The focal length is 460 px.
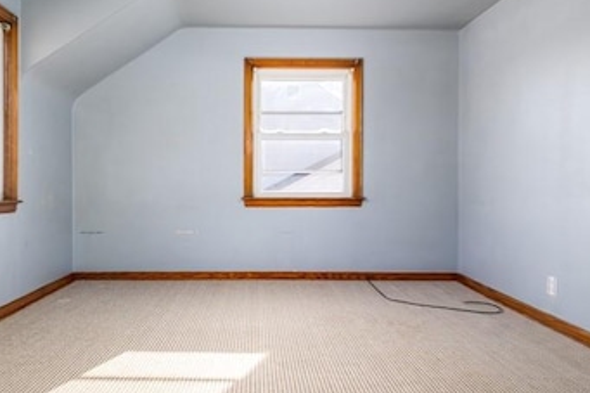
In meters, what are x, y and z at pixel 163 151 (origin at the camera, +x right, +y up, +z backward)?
(-1.22, 0.41, -4.12)

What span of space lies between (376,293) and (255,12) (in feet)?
8.17

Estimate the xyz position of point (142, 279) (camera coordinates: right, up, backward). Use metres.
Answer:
(-1.39, -0.75, -4.07)

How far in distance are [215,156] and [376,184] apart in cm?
150

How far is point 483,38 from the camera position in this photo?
3.87 meters

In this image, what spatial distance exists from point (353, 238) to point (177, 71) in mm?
2209

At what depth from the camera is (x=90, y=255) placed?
4074 mm

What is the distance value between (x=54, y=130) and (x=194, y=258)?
161cm

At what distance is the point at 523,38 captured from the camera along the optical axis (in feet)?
10.8

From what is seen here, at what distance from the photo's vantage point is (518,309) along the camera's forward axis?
3276mm

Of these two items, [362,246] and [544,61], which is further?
[362,246]

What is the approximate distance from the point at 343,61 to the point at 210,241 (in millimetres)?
2043

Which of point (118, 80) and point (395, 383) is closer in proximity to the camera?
point (395, 383)

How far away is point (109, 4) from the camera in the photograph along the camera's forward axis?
3.15 meters

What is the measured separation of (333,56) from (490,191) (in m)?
1.78

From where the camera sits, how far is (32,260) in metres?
3.26

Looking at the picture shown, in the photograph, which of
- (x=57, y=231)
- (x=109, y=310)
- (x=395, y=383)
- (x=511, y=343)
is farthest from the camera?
(x=57, y=231)

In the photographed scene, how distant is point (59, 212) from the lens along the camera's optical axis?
3.76 meters

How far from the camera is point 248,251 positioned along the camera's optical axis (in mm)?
4203

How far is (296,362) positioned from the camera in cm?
225

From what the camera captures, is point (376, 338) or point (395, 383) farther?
point (376, 338)

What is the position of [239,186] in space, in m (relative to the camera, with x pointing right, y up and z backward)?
(-0.52, 0.10, -4.18)

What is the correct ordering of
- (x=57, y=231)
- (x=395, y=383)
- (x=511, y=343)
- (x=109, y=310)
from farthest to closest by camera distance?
(x=57, y=231)
(x=109, y=310)
(x=511, y=343)
(x=395, y=383)
